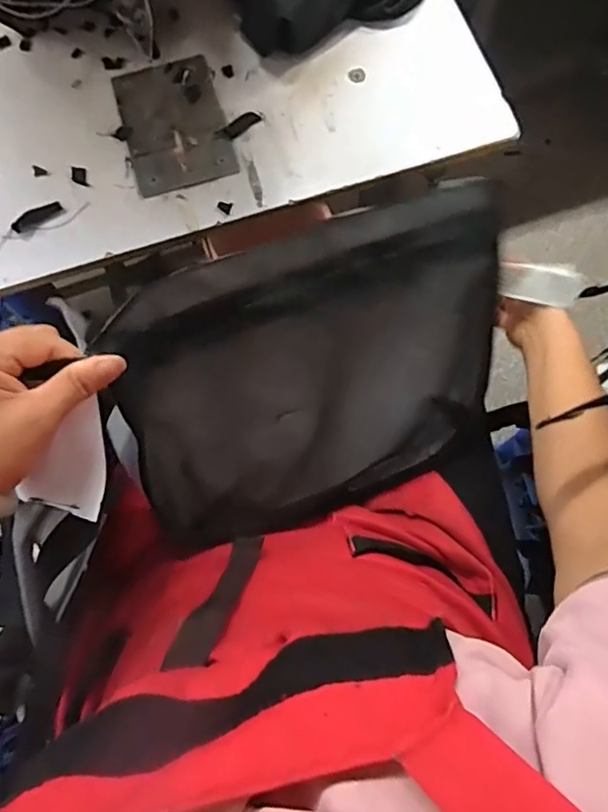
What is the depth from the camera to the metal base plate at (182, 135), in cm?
55.0
